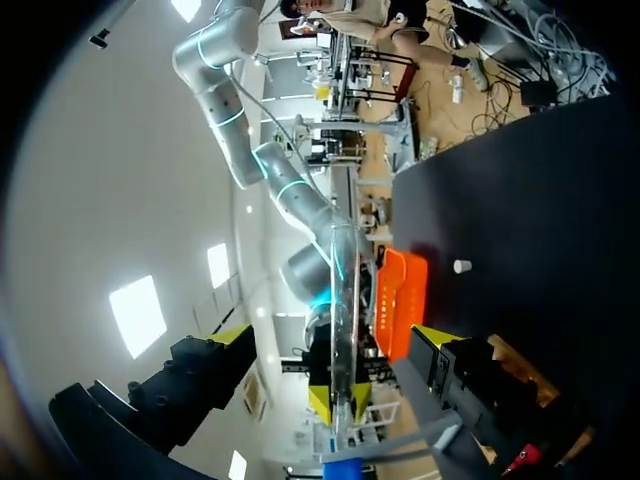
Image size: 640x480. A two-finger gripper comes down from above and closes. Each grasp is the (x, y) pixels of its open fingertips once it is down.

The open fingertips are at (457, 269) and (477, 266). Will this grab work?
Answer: Yes

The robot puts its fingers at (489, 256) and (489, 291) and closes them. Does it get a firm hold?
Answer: No

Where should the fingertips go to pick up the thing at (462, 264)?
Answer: [[465, 253], [467, 277]]

